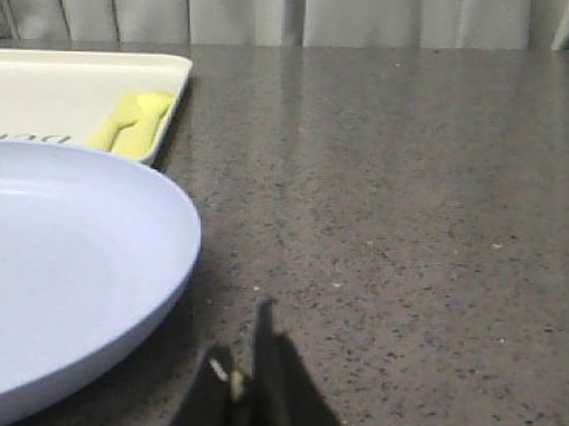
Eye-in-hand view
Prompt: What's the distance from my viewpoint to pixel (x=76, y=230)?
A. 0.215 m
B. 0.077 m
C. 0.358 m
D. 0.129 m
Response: C

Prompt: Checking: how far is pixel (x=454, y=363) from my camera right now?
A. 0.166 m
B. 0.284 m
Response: B

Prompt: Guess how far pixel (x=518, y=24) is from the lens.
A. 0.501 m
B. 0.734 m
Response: B

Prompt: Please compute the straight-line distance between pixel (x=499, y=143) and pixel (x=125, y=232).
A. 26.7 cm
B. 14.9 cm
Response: A

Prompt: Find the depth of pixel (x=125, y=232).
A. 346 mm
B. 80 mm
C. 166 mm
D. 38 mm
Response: A

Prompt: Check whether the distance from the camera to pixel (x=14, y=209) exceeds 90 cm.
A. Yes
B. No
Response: B

